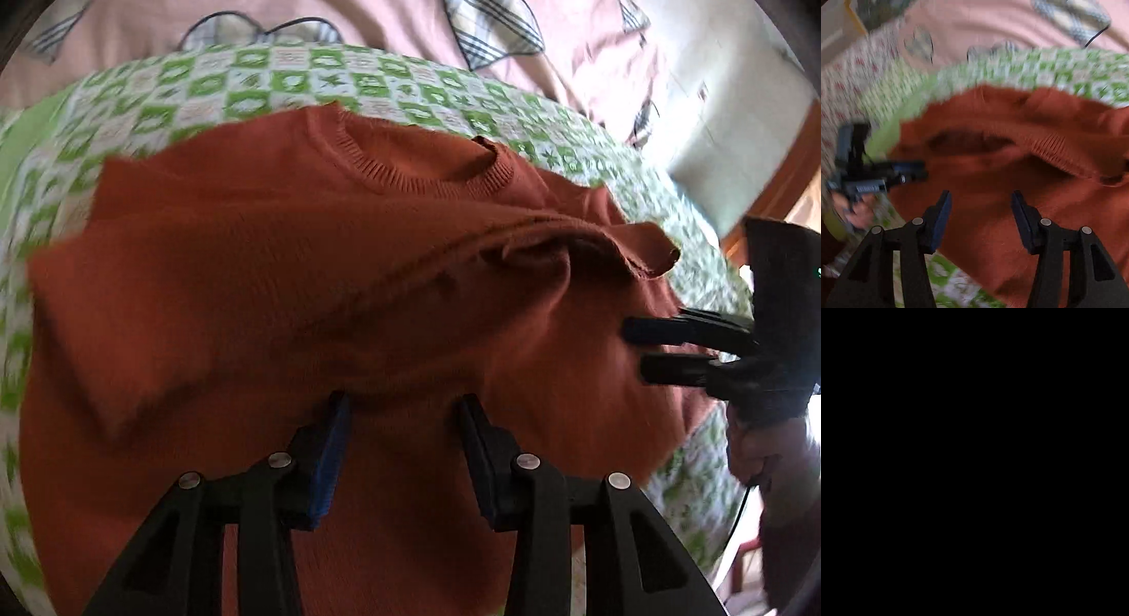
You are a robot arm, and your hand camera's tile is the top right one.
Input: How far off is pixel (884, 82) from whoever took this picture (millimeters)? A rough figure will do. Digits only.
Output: 560
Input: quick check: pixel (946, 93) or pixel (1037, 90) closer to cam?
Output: pixel (1037, 90)
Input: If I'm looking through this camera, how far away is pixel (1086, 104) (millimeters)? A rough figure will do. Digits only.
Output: 170
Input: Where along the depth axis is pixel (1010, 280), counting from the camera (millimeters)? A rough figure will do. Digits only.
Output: 90
